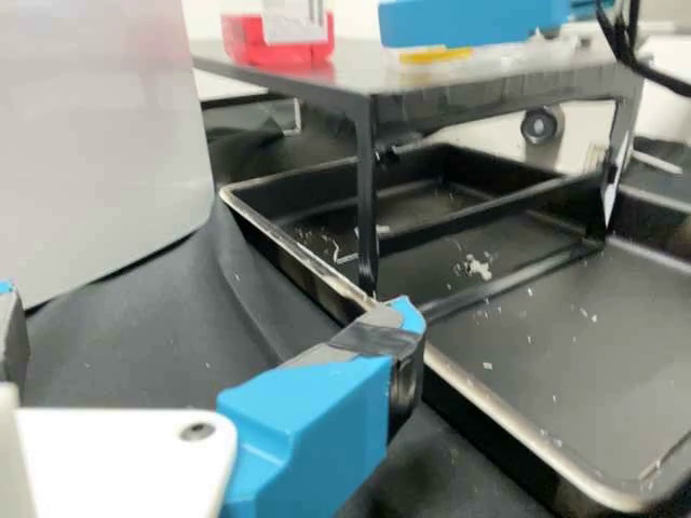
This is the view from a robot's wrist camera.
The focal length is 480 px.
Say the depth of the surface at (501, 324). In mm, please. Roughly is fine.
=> 323
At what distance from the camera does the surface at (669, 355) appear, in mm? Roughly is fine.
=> 292
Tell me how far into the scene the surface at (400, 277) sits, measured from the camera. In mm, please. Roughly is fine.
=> 380
